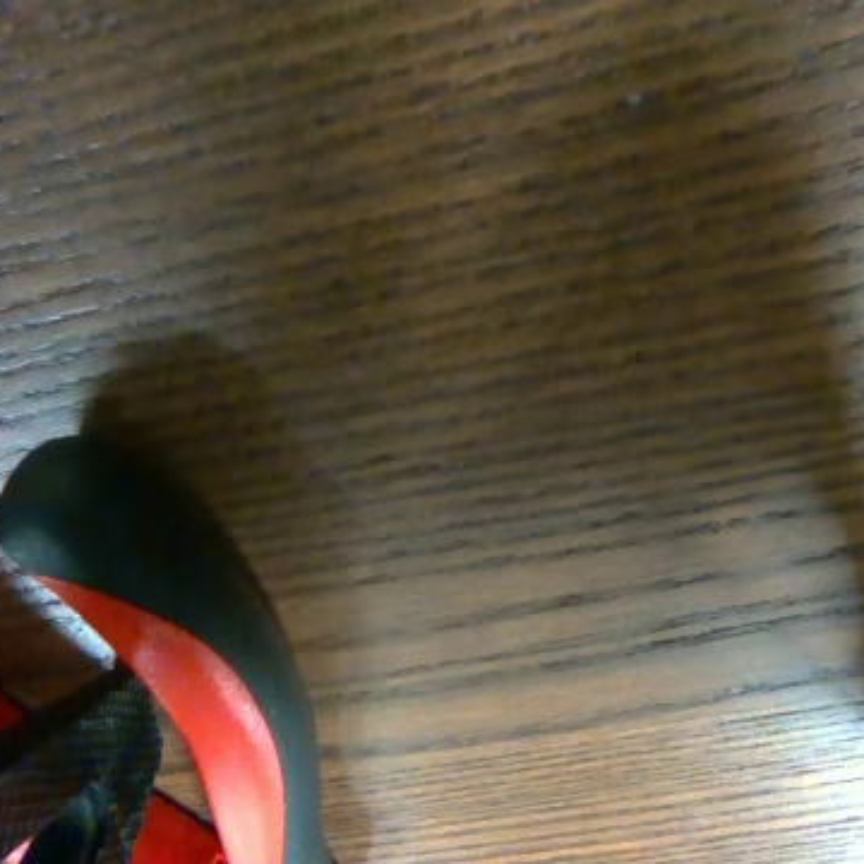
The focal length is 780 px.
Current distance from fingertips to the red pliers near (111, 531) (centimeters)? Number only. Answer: 5.2
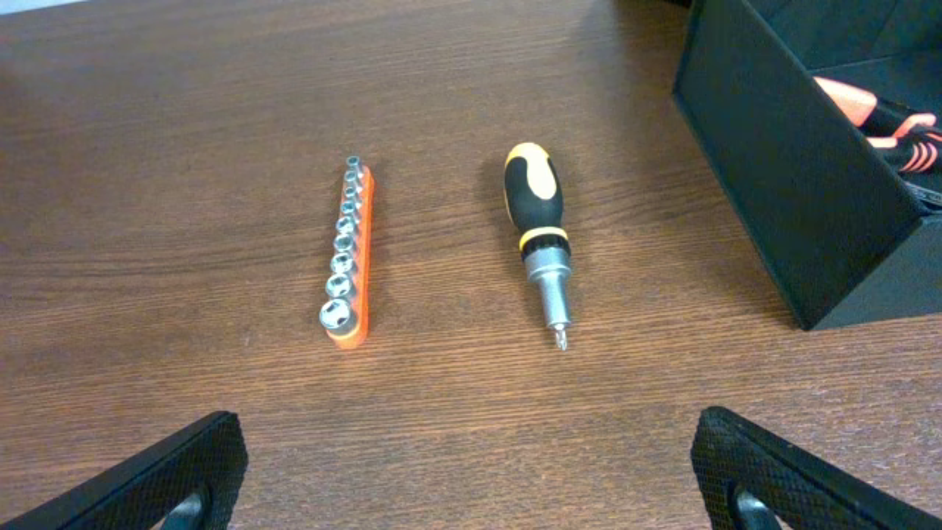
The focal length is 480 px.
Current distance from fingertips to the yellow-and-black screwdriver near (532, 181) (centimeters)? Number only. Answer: 17.5
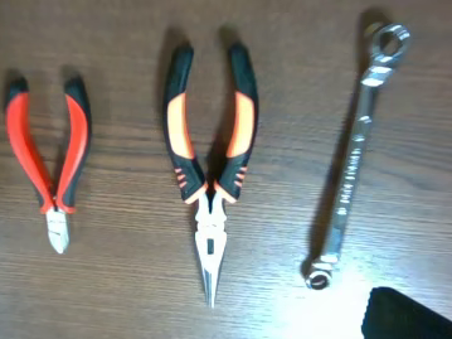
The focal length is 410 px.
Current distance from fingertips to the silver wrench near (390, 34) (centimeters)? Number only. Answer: 21.0
